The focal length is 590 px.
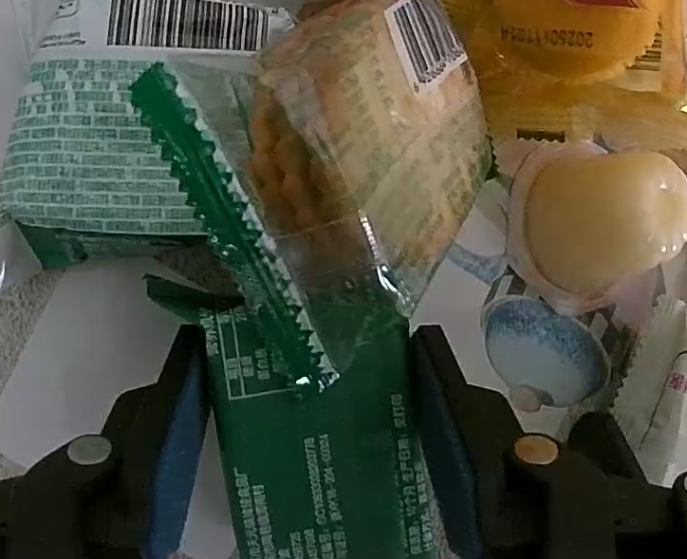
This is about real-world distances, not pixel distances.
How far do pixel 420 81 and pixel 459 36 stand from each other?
23 mm

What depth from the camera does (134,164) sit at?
105 millimetres

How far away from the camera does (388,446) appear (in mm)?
117

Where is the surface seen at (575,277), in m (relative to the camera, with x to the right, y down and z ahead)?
(0.059, 0.001, 0.141)

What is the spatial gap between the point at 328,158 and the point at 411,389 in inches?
2.10

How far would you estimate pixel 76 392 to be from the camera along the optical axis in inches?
4.97

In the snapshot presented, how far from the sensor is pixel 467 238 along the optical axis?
0.483 feet

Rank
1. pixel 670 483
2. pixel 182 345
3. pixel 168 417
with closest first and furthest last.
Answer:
pixel 168 417 → pixel 182 345 → pixel 670 483

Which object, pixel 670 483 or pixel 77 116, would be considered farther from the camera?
pixel 670 483

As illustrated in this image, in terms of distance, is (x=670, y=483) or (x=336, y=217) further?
(x=670, y=483)

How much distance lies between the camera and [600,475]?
7.8 centimetres

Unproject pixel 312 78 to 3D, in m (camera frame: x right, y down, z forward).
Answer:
(-0.005, -0.031, 0.087)

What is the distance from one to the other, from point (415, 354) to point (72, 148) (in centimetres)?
7.9

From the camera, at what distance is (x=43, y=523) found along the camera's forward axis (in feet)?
0.21

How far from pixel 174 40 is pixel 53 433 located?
0.311 ft

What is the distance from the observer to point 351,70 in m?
0.09

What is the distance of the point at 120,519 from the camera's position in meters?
0.07

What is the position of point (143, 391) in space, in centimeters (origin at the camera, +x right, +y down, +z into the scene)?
(-3.5, 2.1, 9.8)

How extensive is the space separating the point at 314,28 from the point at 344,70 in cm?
1.1

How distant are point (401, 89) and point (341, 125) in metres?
0.02

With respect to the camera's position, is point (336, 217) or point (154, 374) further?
point (154, 374)

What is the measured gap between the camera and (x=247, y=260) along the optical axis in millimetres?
92

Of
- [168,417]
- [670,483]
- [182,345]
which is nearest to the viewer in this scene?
[168,417]
